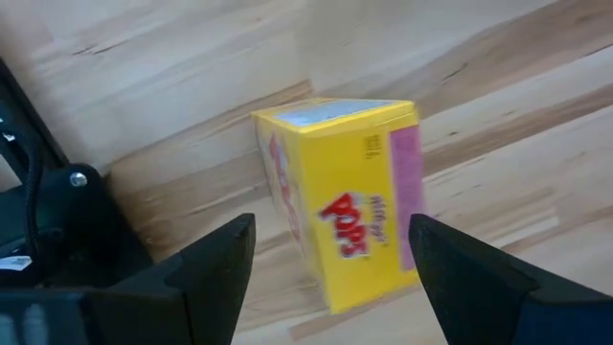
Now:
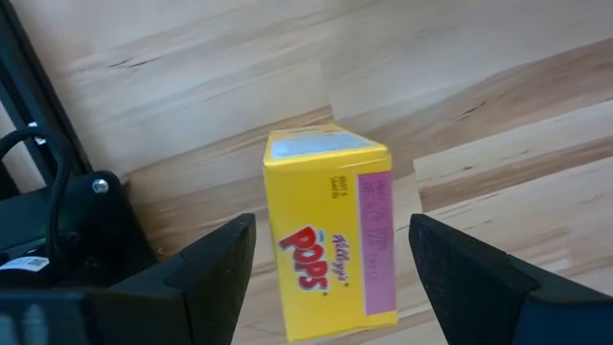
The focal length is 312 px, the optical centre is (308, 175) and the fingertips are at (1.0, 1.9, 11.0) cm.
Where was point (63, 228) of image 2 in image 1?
[43, 225]
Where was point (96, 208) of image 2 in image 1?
[76, 202]
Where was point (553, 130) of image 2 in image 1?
[536, 89]
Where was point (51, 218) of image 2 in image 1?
[27, 216]
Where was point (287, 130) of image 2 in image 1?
[271, 108]
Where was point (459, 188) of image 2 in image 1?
[446, 154]
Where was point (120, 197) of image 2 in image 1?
[101, 190]
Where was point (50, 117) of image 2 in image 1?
[17, 112]
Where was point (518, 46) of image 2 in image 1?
[498, 3]
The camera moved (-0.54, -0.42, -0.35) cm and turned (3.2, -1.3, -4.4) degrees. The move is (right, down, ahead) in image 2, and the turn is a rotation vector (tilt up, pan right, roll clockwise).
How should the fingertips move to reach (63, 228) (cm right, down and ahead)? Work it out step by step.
Same point in image 1: (43, 225)
Lens distortion: small, but there's too little parallax to triangulate reliably
Depth by eye ≈ 19.4 cm
Right of the camera ≈ -15.5 cm
Down from the camera ≈ 3.4 cm
Offset = (right, down, depth) - fingertips = (-15.5, 3.4, 19.4) - (1.0, 1.9, 11.0) = (-16.5, 1.5, 8.4) cm
Is that point where the fingertips would close? no
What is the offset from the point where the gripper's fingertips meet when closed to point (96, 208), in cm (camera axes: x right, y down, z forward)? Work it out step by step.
Same point in image 1: (76, 202)
Lens distortion: small
Corrected for the turn = (76, 202) rotated by (-3.2, 1.3, 4.4) degrees = (84, 202)
Disparity in x = 84 - 96 = -12 px
Pixels from centre = 84 - 308 = -224 px
Depth = (focal length · move right - pixels from centre · move ahead) / disparity = (312 · (-0.54) - (-224) · (-0.35)) / (-12) = (-168.48 - 78.4) / (-12) = -246.88 / (-12) = 20.6 cm
Right of the camera ≈ -14.3 cm
Down from the camera ≈ 2.2 cm
Offset = (right, down, depth) - fingertips = (-14.3, 2.2, 20.6) - (1.0, 1.9, 11.0) = (-15.3, 0.3, 9.6) cm
Is that point where the fingertips would close? no
